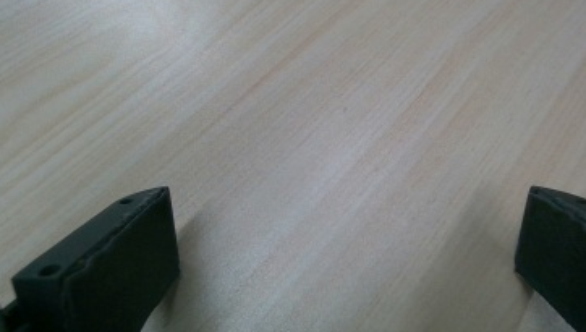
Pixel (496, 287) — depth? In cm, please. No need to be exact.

11 cm

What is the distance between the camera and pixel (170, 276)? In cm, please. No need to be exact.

10 cm

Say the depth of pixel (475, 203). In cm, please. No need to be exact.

12 cm

